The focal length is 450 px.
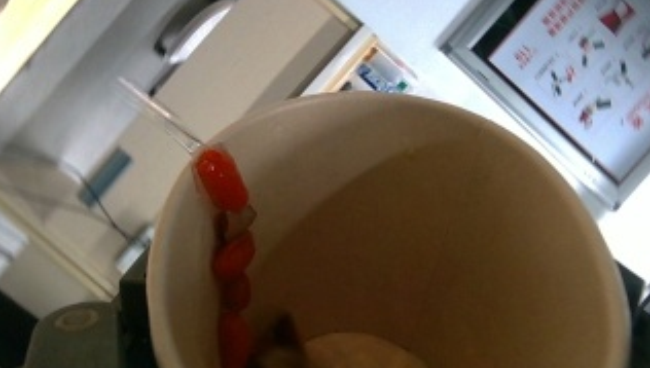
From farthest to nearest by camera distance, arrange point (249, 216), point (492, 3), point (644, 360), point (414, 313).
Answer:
point (492, 3) > point (414, 313) > point (249, 216) > point (644, 360)

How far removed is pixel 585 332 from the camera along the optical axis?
0.072 meters

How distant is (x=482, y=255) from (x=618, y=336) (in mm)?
43

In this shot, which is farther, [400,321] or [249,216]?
[400,321]

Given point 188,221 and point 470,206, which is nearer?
point 188,221

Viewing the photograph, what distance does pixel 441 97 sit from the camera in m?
1.434

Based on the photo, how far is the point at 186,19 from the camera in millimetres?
1929

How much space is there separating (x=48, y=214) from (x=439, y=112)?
161.9 cm

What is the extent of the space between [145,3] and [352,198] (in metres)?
1.743

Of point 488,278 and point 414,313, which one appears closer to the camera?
point 488,278

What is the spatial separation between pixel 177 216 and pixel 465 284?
0.260ft

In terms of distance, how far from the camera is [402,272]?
0.465ft

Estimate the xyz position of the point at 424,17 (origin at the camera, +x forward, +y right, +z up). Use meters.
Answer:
(1.425, 0.313, 0.522)

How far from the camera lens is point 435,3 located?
4.666 feet

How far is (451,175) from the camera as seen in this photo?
10.8 centimetres

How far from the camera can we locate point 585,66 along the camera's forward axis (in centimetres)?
141.4

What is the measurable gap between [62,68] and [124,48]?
0.276 metres

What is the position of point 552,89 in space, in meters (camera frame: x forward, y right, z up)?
(1.422, 0.716, 0.297)

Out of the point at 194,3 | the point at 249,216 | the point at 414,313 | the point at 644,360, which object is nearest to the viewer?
the point at 644,360

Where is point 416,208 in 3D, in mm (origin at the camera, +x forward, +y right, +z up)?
(123, 25, -7)

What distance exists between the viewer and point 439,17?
142.3 cm

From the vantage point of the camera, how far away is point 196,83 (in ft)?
4.731
